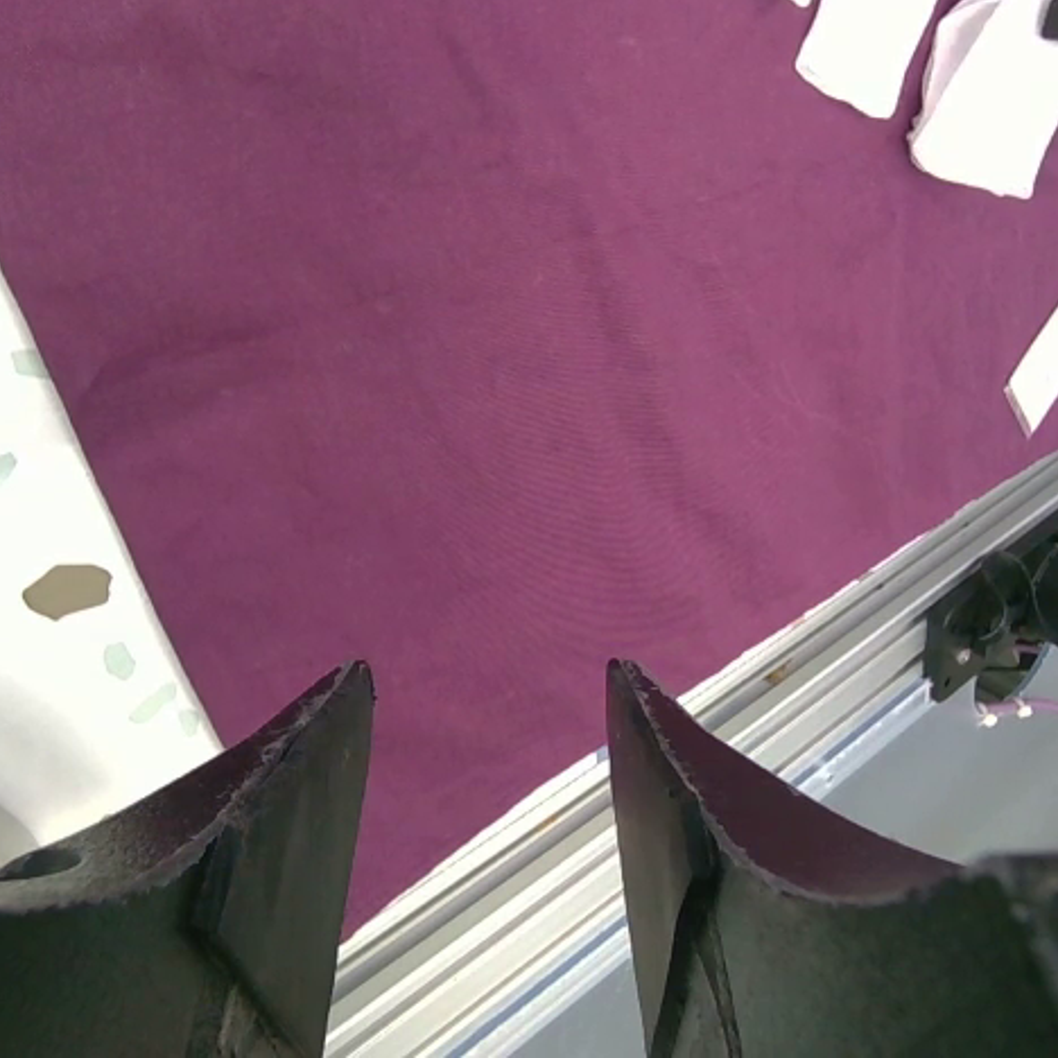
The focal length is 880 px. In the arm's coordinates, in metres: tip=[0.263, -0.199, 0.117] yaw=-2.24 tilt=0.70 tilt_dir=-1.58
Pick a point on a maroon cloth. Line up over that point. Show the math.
Maroon cloth: at (503, 340)
Going straight down, the gripper lands at: (276, 475)
Gap right in the picture ≈ 0.069 m
Gap up in the picture ≈ 0.026 m
Picture right, in the arm's axes = (cos(yaw), sin(yaw)) = (cos(-2.24), sin(-2.24)) = (-0.620, -0.784)
Picture up, in the arm's axes = (-sin(yaw), cos(yaw)) = (0.784, -0.620)
Move = gap right × picture right + gap up × picture up = 0.069 × (-0.620, -0.784) + 0.026 × (0.784, -0.620) = (-0.022, -0.070) m
Goal = tip + move = (0.263, -0.199) + (-0.022, -0.070) = (0.241, -0.269) m
Length of the move = √((-0.022)² + (-0.070)²) = 0.073 m
Lined up already (within 0.02 m)? 0.073 ≥ 0.02, so no
